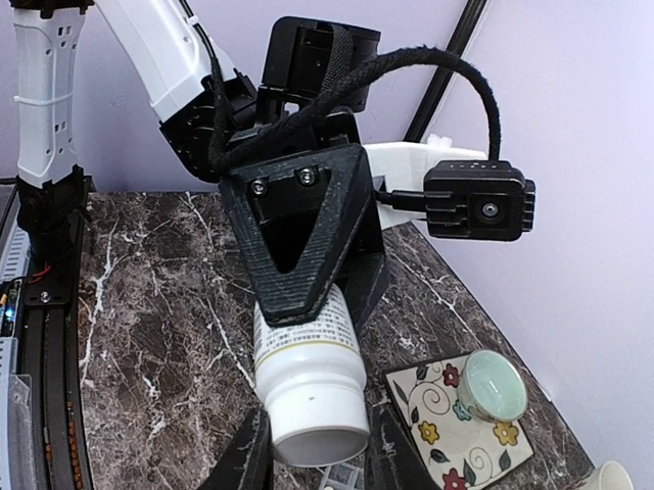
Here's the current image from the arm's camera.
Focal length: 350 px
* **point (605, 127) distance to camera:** 0.448 m
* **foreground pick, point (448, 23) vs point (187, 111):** point (187, 111)
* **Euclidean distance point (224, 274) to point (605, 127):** 0.697 m
